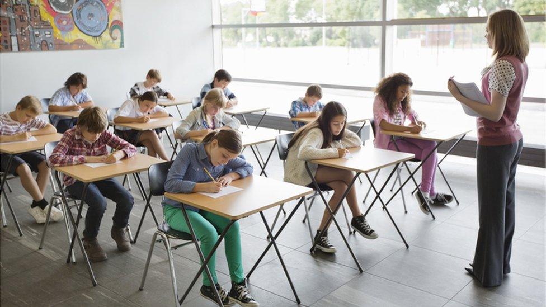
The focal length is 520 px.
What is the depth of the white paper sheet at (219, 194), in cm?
271.1
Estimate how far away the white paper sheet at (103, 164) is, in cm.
329.3
